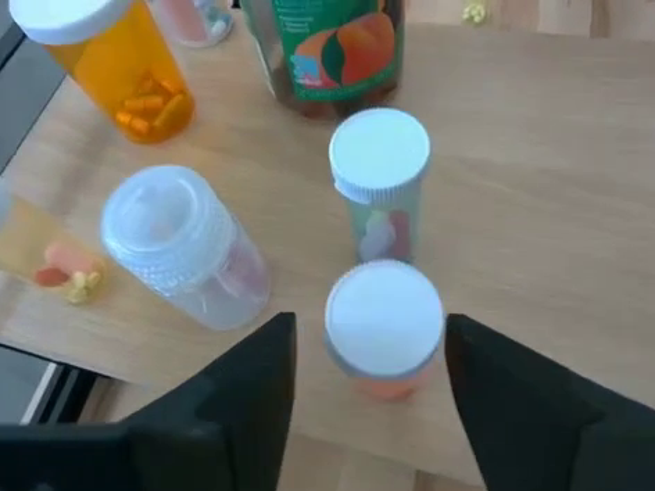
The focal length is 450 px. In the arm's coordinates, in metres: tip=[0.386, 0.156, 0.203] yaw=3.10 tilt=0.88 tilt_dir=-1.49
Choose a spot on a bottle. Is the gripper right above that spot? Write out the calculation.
Bottle: pixel (385, 330)
Going straight down, the gripper lands at: (372, 332)
Offset right in the image ≈ 0.003 m
Offset up in the image ≈ -0.005 m
Image right, in the arm's axes = (cos(yaw), sin(yaw)) = (cos(3.10), sin(3.10)) = (-0.999, 0.042)
Image up, in the arm's axes = (-sin(yaw), cos(yaw)) = (-0.042, -0.999)
Move = offset right × image right + offset up × image up = 0.003 × (-0.999, 0.042) + (-0.005) × (-0.042, -0.999) = (-0.003, 0.005) m
Goal = tip + move = (0.386, 0.156) + (-0.003, 0.005) = (0.383, 0.161) m
Distance to move = √((-0.003)² + 0.005²) = 0.006 m
Lined up (within 0.02 m)? 0.006 < 0.02, so yes
